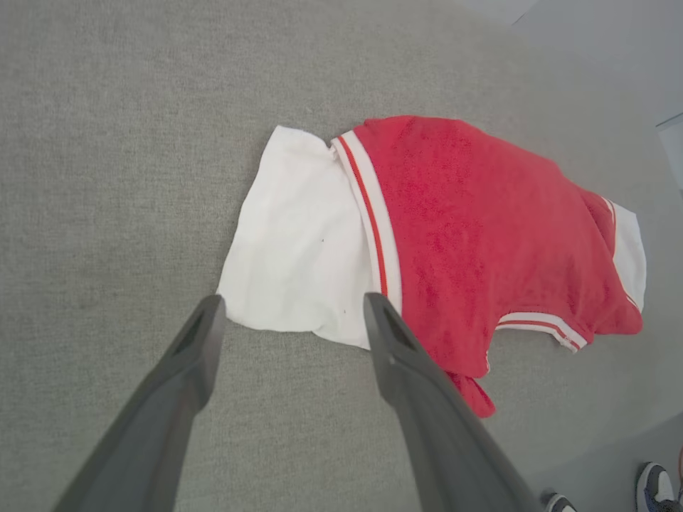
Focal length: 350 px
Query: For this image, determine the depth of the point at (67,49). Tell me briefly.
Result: Around 0.194 meters.
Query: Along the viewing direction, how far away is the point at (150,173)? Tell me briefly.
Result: 0.200 meters or so.
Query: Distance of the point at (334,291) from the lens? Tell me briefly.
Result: Maybe 0.232 meters.
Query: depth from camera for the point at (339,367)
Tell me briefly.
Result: It's about 0.237 meters away.
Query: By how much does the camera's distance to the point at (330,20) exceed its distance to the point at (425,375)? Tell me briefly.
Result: 0.219 meters more distance.
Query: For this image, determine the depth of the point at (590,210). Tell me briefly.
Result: It's 0.318 meters away.
